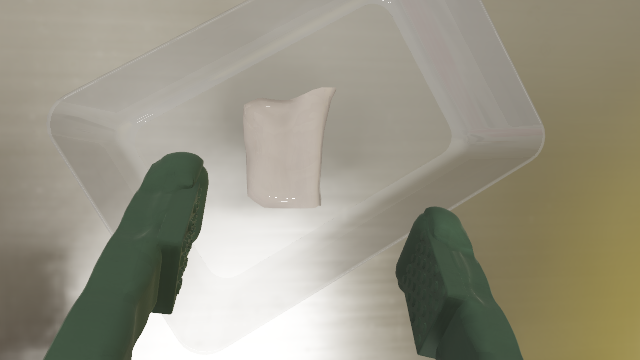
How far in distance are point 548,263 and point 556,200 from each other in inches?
1.45

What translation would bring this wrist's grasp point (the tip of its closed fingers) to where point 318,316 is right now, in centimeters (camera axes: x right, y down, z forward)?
(0.3, 6.0, 9.4)

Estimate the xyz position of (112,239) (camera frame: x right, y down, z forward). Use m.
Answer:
(-0.044, 0.013, 0.091)

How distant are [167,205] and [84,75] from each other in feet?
0.464

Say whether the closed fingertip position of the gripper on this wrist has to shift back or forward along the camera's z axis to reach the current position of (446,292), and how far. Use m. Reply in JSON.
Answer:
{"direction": "back", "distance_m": 0.032}

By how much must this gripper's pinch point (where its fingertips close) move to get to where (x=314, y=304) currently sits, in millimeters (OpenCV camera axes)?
(1, 53, 93)

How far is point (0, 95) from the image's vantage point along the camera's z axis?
0.203 m

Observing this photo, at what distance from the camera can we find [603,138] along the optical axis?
24.8cm

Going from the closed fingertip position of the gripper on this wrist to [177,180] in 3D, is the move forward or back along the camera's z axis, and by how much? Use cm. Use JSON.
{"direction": "back", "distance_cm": 2.2}

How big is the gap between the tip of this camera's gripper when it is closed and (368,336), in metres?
0.125

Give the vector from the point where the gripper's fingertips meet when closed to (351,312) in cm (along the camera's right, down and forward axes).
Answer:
(2.1, 5.8, 9.6)

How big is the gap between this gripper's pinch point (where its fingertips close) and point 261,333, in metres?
0.115

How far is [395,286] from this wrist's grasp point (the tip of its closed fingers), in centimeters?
11.8

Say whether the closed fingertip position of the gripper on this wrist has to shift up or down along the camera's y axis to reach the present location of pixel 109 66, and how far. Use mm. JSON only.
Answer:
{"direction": "up", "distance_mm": 69}

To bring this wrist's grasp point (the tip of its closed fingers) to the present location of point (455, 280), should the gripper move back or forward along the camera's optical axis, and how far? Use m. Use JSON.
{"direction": "back", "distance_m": 0.027}

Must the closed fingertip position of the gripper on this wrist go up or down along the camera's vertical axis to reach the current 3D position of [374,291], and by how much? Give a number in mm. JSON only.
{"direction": "down", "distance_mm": 47}

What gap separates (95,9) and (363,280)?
0.632 ft

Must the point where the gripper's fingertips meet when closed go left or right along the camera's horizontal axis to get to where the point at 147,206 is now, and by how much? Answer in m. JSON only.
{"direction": "left", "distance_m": 0.038}

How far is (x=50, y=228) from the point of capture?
208 mm

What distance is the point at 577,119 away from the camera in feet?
0.805
